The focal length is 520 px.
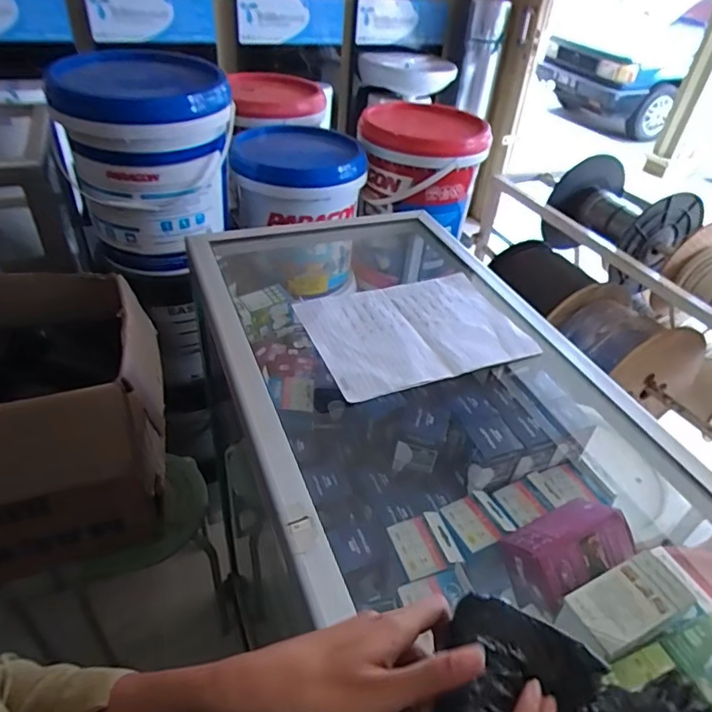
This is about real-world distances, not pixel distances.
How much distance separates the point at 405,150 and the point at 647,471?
33.90 inches

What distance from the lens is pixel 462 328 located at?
64.9cm

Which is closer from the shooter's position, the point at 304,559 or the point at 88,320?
the point at 304,559

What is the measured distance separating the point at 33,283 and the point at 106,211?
0.662 feet

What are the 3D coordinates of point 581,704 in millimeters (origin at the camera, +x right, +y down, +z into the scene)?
(117, 180, 269)

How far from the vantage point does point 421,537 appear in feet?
1.800

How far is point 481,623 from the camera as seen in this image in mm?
291

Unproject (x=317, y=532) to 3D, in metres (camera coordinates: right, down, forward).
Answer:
(-0.030, 0.139, 0.411)

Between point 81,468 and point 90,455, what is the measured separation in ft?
0.081

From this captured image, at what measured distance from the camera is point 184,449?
4.585 feet

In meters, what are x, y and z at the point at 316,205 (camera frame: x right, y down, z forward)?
(-0.085, -0.329, 1.137)

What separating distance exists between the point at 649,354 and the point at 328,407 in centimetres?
90.2

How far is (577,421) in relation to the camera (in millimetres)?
626

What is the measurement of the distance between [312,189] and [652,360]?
0.881 m

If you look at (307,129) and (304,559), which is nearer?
(304,559)

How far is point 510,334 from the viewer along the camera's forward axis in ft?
2.092

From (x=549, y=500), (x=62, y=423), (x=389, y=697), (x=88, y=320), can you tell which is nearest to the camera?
(x=389, y=697)

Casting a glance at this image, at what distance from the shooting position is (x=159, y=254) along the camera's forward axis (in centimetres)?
104.1

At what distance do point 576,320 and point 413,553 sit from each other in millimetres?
1053

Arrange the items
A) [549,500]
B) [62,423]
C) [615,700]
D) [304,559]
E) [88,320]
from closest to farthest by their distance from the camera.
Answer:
[615,700]
[304,559]
[549,500]
[62,423]
[88,320]

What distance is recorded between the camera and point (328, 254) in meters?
1.225

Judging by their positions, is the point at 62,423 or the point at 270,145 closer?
the point at 62,423

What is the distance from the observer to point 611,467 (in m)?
0.998
